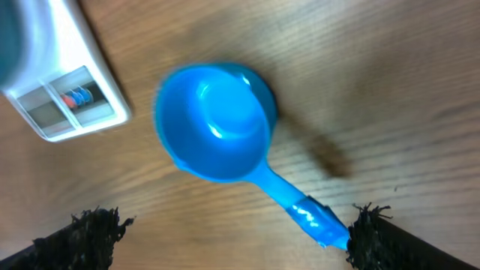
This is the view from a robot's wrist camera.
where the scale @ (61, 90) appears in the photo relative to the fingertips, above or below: above
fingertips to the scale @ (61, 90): 19 centimeters to the left; 1 centimeter up; 18 centimeters forward
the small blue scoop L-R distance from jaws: 2 centimeters to the left
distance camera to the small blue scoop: 20 centimeters
